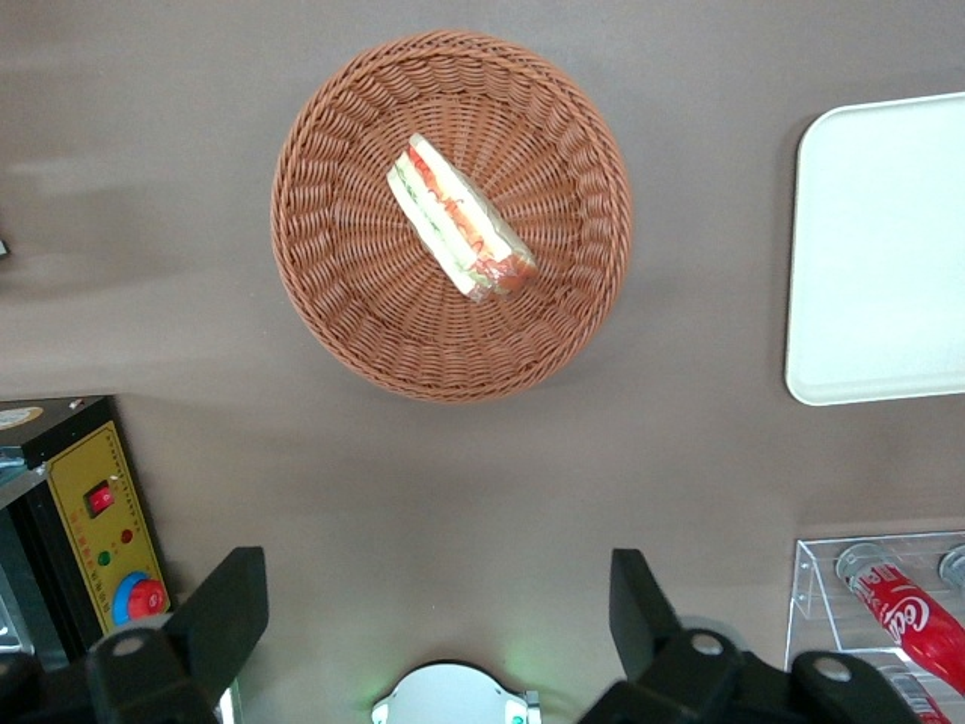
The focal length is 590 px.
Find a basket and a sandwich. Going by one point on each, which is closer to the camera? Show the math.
Basket: at (510, 121), depth ~ 48.1 cm
Sandwich: at (460, 227), depth ~ 42.0 cm
Depths: 42.0 < 48.1
Answer: sandwich
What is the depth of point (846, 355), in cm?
55.1
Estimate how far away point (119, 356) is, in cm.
57.7
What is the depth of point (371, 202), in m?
0.505
